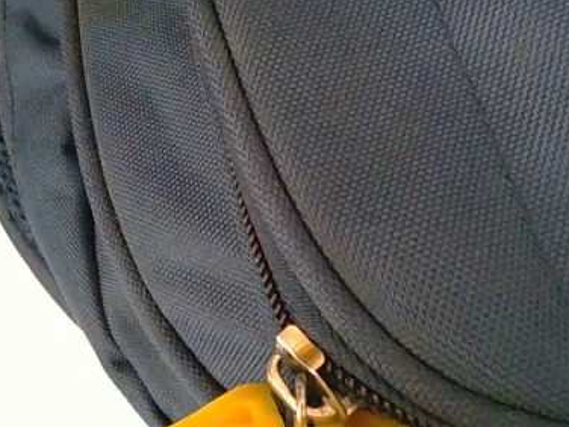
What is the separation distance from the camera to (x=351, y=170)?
0.272ft

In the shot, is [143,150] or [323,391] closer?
[323,391]

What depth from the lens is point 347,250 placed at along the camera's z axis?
0.081 meters

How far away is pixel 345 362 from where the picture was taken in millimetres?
80

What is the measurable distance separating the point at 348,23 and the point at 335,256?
0.113 ft

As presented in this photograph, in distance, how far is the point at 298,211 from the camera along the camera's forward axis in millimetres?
83

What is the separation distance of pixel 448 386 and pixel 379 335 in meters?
0.011

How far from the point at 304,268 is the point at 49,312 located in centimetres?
19.6

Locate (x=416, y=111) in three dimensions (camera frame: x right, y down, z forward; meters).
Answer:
(0.019, -0.014, 0.083)

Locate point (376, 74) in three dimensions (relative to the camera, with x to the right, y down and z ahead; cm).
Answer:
(1.3, -2.0, 8.5)

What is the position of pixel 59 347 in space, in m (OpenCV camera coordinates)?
(-0.092, 0.055, 0.244)

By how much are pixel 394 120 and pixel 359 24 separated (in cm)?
1.5

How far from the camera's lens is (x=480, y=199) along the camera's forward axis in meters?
0.080

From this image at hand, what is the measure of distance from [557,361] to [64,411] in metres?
0.217

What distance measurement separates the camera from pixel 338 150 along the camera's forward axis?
84 millimetres

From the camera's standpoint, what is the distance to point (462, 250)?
7.9 cm

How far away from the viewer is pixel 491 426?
0.074 m

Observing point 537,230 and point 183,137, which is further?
point 183,137

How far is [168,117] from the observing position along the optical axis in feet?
0.347

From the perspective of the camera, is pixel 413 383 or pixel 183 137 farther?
pixel 183 137

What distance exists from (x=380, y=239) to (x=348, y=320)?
12mm
